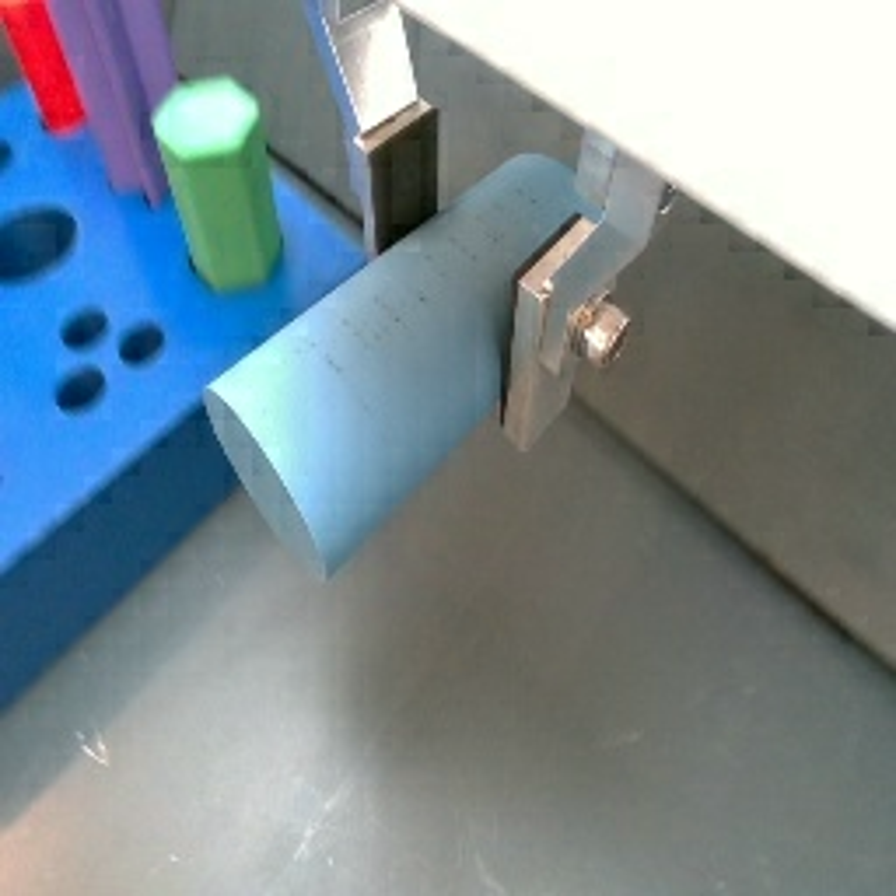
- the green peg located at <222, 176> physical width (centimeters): 3.8
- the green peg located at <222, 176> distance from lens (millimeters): 212
